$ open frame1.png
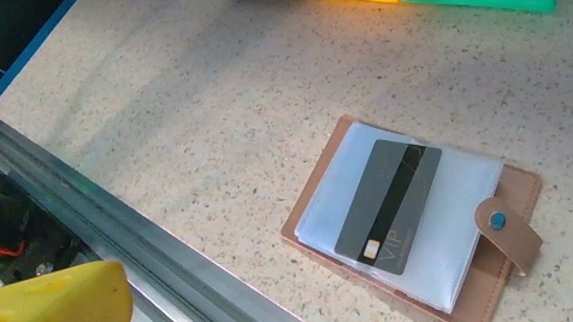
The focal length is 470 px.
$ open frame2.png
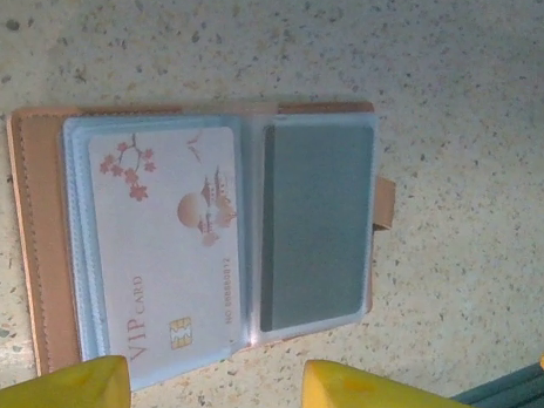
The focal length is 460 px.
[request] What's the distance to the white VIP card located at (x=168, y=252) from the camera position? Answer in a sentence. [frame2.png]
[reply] In camera coordinates, the white VIP card located at (x=168, y=252) has a depth of 163 mm.
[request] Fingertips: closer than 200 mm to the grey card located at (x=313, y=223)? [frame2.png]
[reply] yep
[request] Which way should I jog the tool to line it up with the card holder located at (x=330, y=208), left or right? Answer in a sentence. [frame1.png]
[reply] In the photo, the card holder located at (x=330, y=208) is found to the left of the gripper.
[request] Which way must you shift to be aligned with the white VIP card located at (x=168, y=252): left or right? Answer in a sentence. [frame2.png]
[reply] With respect to the fingers, the white VIP card located at (x=168, y=252) is located on the left.
